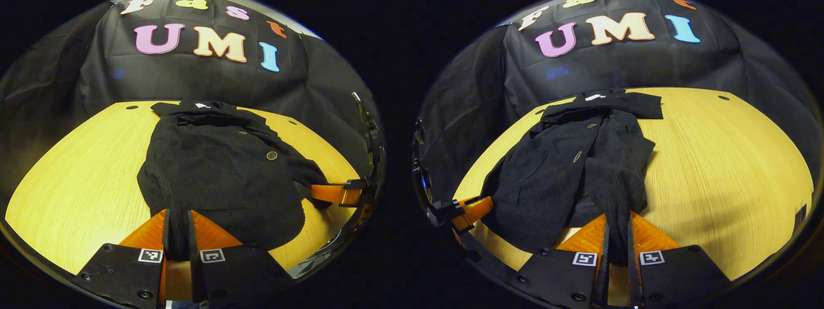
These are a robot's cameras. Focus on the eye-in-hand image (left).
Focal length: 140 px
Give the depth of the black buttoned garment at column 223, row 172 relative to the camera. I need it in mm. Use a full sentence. From the viewpoint of this photo, the black buttoned garment at column 223, row 172 is 201 millimetres away.
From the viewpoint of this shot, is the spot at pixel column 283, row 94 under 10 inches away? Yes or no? No
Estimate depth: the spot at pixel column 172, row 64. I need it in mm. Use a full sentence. The depth of the spot at pixel column 172, row 64 is 586 millimetres.
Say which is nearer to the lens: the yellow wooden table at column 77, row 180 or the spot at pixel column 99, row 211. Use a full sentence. Comparing how far the yellow wooden table at column 77, row 180 and the spot at pixel column 99, row 211 are from the camera, the nearer is the spot at pixel column 99, row 211.
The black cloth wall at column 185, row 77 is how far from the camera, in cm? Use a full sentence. The black cloth wall at column 185, row 77 sits 64.2 centimetres from the camera.
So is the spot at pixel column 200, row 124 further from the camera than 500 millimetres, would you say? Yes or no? No
